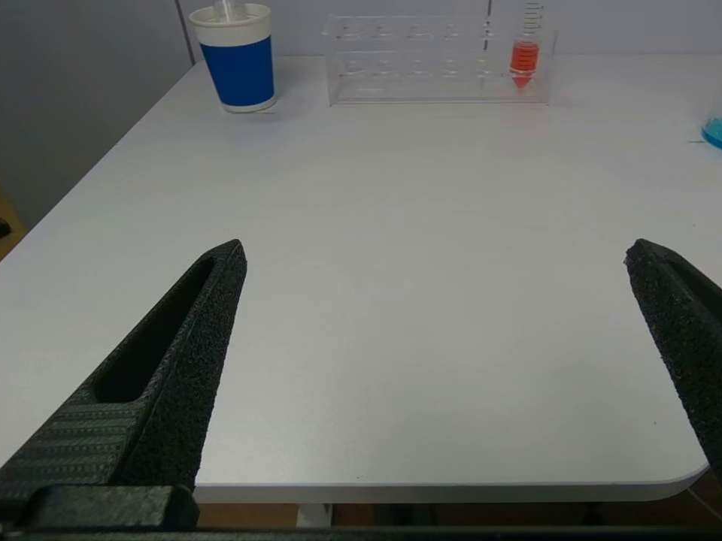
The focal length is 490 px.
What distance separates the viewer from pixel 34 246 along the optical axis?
14.55 inches

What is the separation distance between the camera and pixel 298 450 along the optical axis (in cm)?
22.9

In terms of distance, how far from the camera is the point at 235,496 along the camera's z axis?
0.22m

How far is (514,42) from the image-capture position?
499mm

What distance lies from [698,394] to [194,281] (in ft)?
0.33

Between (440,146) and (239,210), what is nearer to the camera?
(239,210)

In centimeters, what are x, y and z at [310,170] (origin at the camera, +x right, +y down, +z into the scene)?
(-4.3, -8.8, 43.0)

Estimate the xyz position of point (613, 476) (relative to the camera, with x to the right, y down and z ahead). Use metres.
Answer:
(0.111, 0.091, 0.205)

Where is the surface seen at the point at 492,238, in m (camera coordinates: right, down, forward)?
(0.094, -0.023, 0.340)

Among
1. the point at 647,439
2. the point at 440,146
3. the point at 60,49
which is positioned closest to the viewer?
the point at 647,439

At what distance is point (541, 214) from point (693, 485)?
0.21 metres

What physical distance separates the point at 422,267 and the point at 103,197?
27.8cm

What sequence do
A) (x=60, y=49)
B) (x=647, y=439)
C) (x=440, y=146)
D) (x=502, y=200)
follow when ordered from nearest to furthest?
(x=647, y=439) → (x=502, y=200) → (x=440, y=146) → (x=60, y=49)

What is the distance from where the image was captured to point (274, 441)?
233 millimetres

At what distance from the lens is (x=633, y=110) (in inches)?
19.36

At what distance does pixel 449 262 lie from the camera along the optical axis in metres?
0.32

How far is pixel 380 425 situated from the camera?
0.772 ft

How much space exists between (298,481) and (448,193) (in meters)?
0.25

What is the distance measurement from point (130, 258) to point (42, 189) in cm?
72.9

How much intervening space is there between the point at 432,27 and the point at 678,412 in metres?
0.52

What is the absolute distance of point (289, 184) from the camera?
0.41m

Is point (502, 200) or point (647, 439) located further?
point (502, 200)

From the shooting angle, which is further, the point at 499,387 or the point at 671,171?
the point at 671,171
